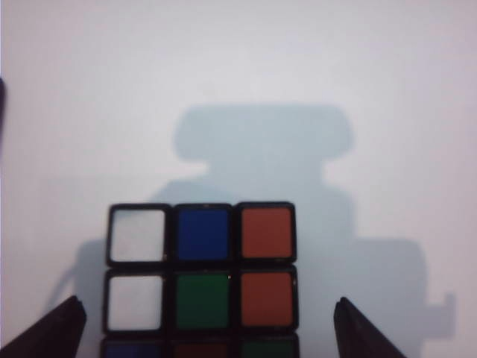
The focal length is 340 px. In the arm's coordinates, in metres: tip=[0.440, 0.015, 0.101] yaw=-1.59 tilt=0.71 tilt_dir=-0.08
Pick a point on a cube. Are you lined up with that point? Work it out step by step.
Cube: pixel (202, 277)
Going straight down, the gripper lands at: (211, 306)
Offset right in the picture ≈ -0.003 m
Offset up in the picture ≈ 0.008 m
Picture right, in the arm's axes = (cos(yaw), sin(yaw)) = (cos(-1.59), sin(-1.59)) = (-0.019, -1.000)
Picture up, in the arm's axes = (-sin(yaw), cos(yaw)) = (1.000, -0.019)
Move = offset right × picture right + offset up × picture up = -0.003 × (-0.019, -1.000) + 0.008 × (1.000, -0.019) = (0.008, 0.003) m
Target = tip + move = (0.440, 0.015) + (0.008, 0.003) = (0.448, 0.018) m
Length of the move = √(0.008² + 0.003²) = 0.009 m
Lined up (within 0.02 m)? 0.009 < 0.02, so yes
